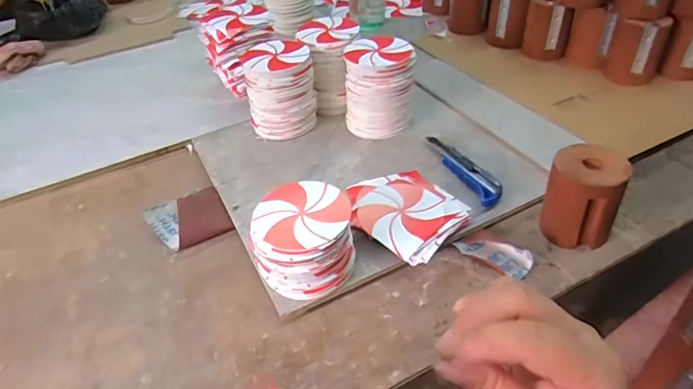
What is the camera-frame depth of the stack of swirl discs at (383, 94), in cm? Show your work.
Edge pixels: (379, 35), (379, 139)
Actual span across the line of sight ~ 16.1 cm
Apparent span = 139 - 35 = 104 px
Focal length ~ 470 px
Depth = focal length * actual span / apparent span = 470 * 16.1 / 104 = 72.8 cm
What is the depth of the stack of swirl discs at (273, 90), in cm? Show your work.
Edge pixels: (277, 39), (277, 140)
Actual span across the line of sight ~ 15.9 cm
Apparent span = 140 - 39 = 101 px
Depth = focal length * actual span / apparent span = 470 * 15.9 / 101 = 74.0 cm
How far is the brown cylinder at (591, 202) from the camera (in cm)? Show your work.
Edge pixels: (601, 146), (562, 247)
Actual span across the line of sight ~ 12.7 cm
Apparent span = sqrt((601 - 562)**2 + (247 - 146)**2) = 108 px
Depth = focal length * actual span / apparent span = 470 * 12.7 / 108 = 55.3 cm
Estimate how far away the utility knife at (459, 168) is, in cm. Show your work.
Edge pixels: (427, 136), (494, 206)
Actual span across the line of sight ~ 13.4 cm
Apparent span = sqrt((494 - 427)**2 + (206 - 136)**2) = 97 px
Depth = focal length * actual span / apparent span = 470 * 13.4 / 97 = 64.9 cm
